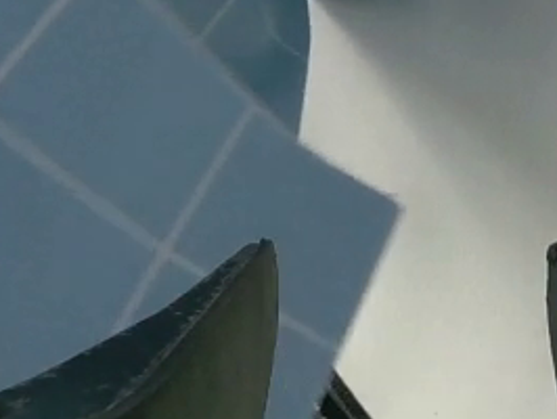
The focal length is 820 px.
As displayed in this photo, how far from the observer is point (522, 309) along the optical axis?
1.348ft

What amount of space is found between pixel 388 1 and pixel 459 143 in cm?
10.1

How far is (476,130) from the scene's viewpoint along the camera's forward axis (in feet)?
1.388

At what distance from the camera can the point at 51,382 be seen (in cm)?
9.0

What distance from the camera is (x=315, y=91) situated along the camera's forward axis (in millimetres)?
562

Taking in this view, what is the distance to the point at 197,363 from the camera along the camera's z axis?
98mm

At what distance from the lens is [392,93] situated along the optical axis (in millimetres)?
483

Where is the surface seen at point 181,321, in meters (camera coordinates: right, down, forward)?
(-0.012, 0.014, 0.109)

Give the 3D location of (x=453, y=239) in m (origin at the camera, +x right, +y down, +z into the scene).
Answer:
(0.098, 0.017, 0.453)

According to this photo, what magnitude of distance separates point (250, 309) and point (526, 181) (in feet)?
0.978

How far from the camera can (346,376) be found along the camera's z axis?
58.3cm

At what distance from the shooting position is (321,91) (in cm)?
55.7

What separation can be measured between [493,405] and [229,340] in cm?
36.8

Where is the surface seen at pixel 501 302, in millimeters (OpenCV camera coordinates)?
(118, 50, 425)

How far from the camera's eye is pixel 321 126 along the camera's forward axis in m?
0.563
